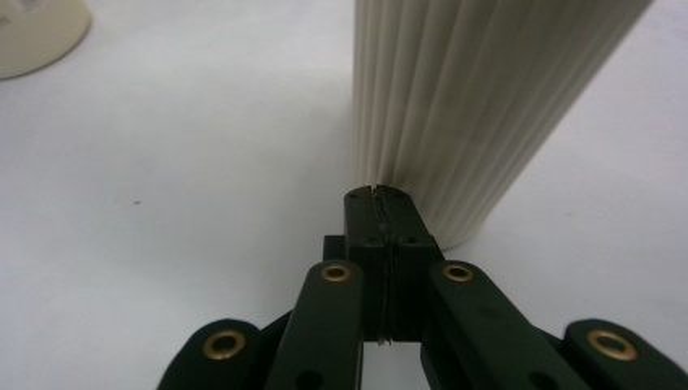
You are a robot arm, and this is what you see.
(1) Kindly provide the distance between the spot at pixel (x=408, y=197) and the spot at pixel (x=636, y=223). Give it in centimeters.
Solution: 10.9
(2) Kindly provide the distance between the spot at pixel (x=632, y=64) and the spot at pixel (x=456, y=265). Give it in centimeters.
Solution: 18.6
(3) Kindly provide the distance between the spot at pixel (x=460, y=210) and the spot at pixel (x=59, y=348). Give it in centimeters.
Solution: 13.5
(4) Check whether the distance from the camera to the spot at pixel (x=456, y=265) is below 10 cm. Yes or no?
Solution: yes
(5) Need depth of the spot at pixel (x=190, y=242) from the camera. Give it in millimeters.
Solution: 135
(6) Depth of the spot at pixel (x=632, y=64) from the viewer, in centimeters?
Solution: 18.1
